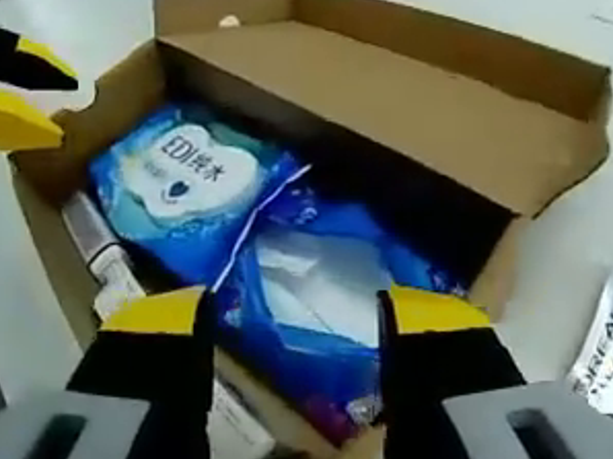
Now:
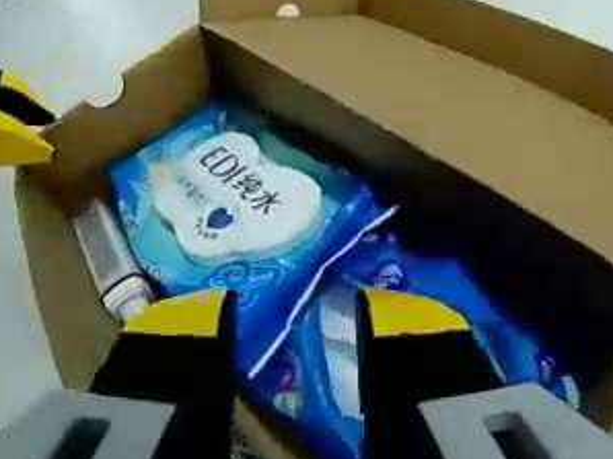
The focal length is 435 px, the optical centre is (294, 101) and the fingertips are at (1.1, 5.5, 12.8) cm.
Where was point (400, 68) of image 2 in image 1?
[319, 63]
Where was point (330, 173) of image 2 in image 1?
[263, 147]
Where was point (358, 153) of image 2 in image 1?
[286, 130]
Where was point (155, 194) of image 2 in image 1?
[127, 179]
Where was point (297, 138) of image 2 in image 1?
[239, 124]
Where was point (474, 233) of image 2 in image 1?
[373, 181]
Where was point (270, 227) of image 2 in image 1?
[218, 191]
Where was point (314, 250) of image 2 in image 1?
[251, 203]
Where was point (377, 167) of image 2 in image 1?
[299, 139]
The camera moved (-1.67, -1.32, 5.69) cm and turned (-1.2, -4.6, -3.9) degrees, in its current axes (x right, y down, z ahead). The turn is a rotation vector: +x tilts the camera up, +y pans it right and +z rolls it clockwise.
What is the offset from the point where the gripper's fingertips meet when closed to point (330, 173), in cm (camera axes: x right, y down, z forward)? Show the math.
In image 1: (263, 147)
Lens distortion: small
With the camera's turn undone = (263, 147) rotated by (1.2, 4.6, 3.9) degrees = (295, 137)
Disparity in y = 137 − 173 = -36 px
Pixels from centre = 137 − 101 = 36 px
Depth = (focal length × move down − pixels from centre × move ahead) ÷ disparity = (435 × (-1.32) − 36 × 5.69) ÷ (-36) = (-574.2 − 204.84) ÷ (-36) = -779.04 ÷ (-36) = 21.6 cm
Right of the camera = (x − centre x) × depth ÷ focal length = (330 − 294) × 21.6 ÷ 435 = 1.8 cm
Down from the camera = (y − centre y) × depth ÷ focal length = (173 − 101) × 21.6 ÷ 435 = 3.6 cm
Offset = (right, down, depth) − fingertips = (1.8, 3.6, 21.6) − (1.1, 5.5, 12.8) = (0.7, -1.9, 8.8) cm
Would the fingertips close on that exact spot? no
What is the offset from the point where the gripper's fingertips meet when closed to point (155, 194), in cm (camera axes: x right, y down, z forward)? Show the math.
In image 1: (127, 179)
Lens distortion: small
With the camera's turn undone = (127, 179) rotated by (1.2, 4.6, 3.9) degrees = (162, 158)
Disparity in y = 158 − 194 = -36 px
Pixels from centre = 158 − 101 = 57 px
Depth = (focal length × move down − pixels from centre × move ahead) ÷ disparity = (435 × (-1.32) − 57 × 5.69) ÷ (-36) = (-574.2 − 324.33) ÷ (-36) = -898.53 ÷ (-36) = 25.0 cm
Right of the camera ≈ -8.4 cm
Down from the camera ≈ 5.6 cm
Offset = (right, down, depth) − fingertips = (-8.4, 5.6, 25.0) − (1.1, 5.5, 12.8) = (-9.5, 0.1, 12.2) cm
Would the fingertips close on that exact spot? no
